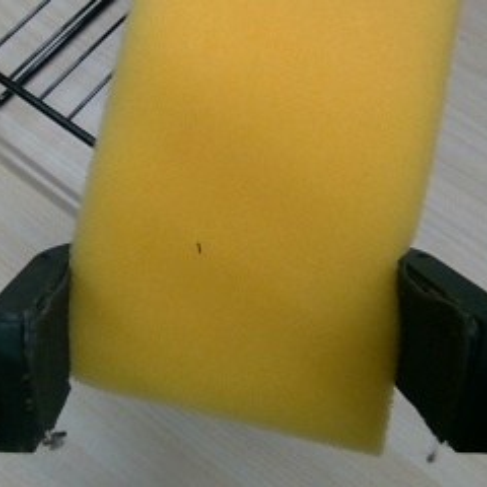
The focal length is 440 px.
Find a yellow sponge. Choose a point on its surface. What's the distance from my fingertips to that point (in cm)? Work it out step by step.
Where the fingertips would meet: pixel (224, 268), depth: about 11.2 cm
Yellow sponge: pixel (260, 167), depth: about 8.8 cm
Forward = object depth - fingertip depth = 8.8 - 11.2 = -2.4 cm
Right of the fingertips: about 0.5 cm
Down from the fingertips: about -2.2 cm
Straight-line distance = sqrt(forward^2 + right^2 + down^2) = sqrt((-2.4)^2 + 0.5^2 + (-2.2)^2) = 3.3 cm
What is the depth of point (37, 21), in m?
0.255
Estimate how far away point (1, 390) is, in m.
0.069
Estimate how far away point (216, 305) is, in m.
0.089
